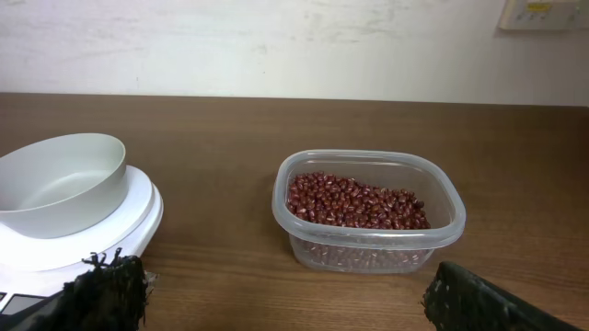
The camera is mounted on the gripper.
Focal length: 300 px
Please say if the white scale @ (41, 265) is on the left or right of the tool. Left, judging by the image.
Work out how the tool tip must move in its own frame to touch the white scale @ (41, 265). It's 21.1 centimeters to the left, 10.9 centimeters down and 11.8 centimeters forward in the gripper's frame.
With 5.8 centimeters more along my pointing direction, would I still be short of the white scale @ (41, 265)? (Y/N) Y
